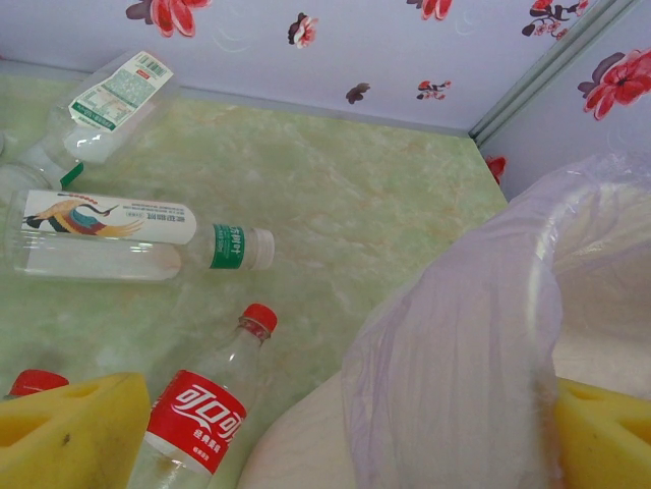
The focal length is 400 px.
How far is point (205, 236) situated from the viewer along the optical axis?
0.35 m

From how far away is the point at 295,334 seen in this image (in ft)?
1.30

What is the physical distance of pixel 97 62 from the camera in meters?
0.46

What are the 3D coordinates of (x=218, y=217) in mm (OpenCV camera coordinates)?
(-114, -28, 423)

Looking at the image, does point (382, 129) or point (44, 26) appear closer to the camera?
point (44, 26)

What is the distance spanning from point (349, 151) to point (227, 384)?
1.222 feet

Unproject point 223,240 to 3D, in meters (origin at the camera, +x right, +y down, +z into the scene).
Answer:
(-0.090, -0.003, 0.353)

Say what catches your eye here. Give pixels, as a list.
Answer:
- bin [458,336]

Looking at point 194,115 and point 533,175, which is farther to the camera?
point 533,175

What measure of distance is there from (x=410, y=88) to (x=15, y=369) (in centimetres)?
61.3

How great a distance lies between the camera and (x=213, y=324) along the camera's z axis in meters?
0.36

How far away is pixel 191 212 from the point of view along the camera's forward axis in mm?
343

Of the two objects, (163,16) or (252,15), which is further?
(252,15)

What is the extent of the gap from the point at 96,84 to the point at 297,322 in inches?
11.75

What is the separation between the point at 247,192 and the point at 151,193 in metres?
0.10

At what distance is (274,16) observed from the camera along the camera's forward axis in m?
0.47

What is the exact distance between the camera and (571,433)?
0.07 meters

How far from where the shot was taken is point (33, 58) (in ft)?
1.43
